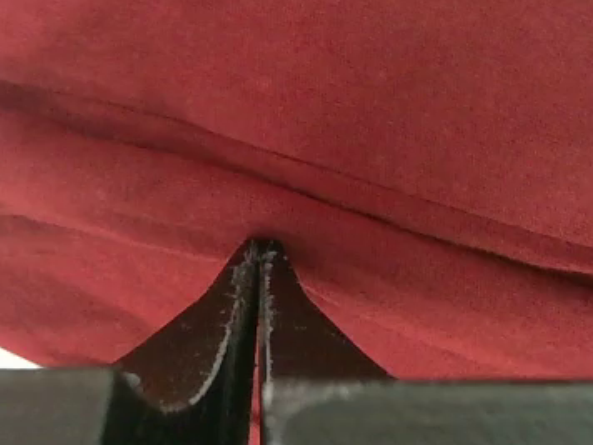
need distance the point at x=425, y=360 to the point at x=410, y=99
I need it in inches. 2.9 in
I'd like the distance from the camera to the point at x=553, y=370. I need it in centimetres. I'd say 15.1 cm.
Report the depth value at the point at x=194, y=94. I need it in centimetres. Estimated at 13.5 cm.
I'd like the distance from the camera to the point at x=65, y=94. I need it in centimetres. 14.3 cm from the camera.
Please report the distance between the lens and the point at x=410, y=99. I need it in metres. Its depth is about 0.126 m.
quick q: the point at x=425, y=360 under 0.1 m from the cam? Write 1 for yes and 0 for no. 0
